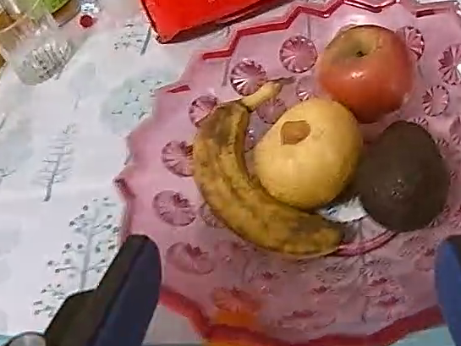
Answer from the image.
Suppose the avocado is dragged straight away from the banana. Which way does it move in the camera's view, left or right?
Right
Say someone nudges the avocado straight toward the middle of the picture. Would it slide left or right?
Left
